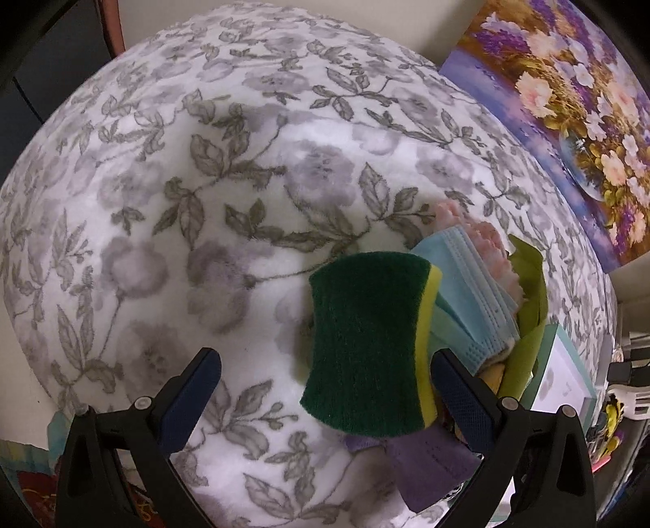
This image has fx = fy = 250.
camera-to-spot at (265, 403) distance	0.148 metres
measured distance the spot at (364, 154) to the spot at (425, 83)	0.215 metres
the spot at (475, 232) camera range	0.150 metres
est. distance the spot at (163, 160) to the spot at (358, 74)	0.247 metres
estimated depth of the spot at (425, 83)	0.257 metres
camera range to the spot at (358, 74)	0.232 metres
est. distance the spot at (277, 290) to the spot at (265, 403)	0.077 metres
